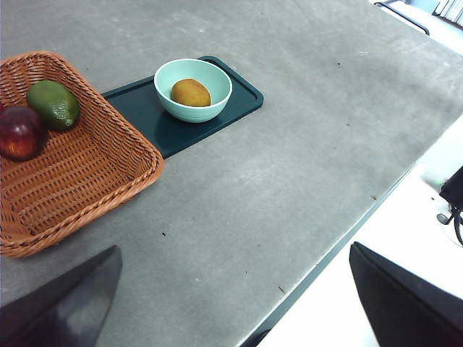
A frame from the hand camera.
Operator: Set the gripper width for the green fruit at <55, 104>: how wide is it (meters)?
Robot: ~0.050 m.
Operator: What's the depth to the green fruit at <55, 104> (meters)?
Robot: ~0.432 m.
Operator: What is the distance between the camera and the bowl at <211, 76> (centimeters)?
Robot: ~55.3 cm.
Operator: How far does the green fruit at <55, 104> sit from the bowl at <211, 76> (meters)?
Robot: ~0.241 m.
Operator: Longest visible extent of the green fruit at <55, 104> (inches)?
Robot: ~2.9 in.
